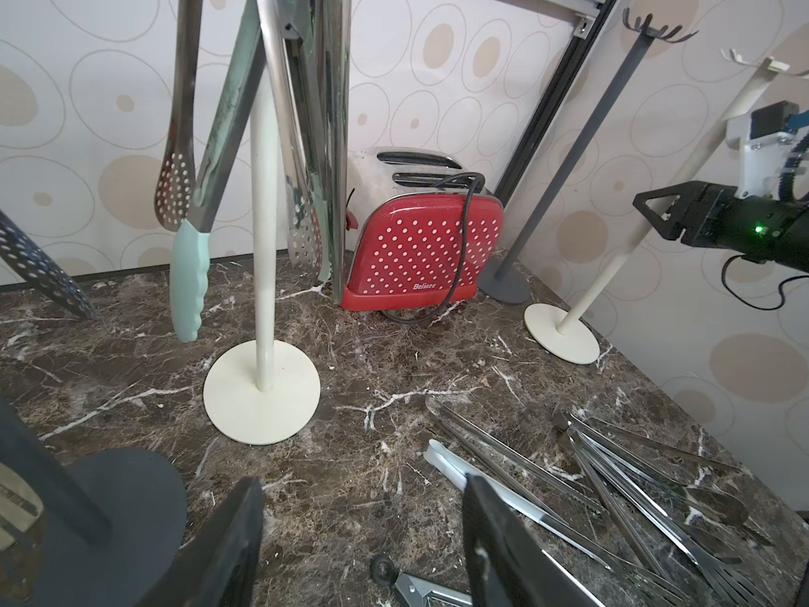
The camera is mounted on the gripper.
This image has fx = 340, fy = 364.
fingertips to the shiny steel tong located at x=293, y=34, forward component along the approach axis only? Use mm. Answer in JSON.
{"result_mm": 148}

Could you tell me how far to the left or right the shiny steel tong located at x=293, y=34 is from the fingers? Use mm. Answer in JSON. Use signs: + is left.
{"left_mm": 35}

